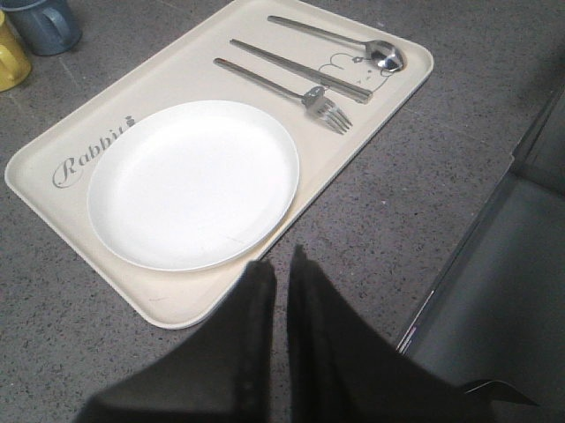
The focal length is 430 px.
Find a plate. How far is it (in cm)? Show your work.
Location: (197, 182)
Endpoints: (89, 185), (297, 185)
Size in pixels = 297 - 89 = 208 px
Real size: about 18.1 cm
Distance from the camera = focal length * real size / size in pixels = 430 * 18.1 / 208 = 37.4 cm
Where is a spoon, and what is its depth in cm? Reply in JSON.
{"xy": [381, 52], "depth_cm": 46.4}
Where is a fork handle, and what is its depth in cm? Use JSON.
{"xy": [221, 62], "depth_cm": 49.3}
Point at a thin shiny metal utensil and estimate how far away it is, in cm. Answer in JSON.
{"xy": [319, 106], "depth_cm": 43.7}
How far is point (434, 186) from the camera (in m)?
0.370
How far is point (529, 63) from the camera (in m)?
0.446
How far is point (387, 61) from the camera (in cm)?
46.0
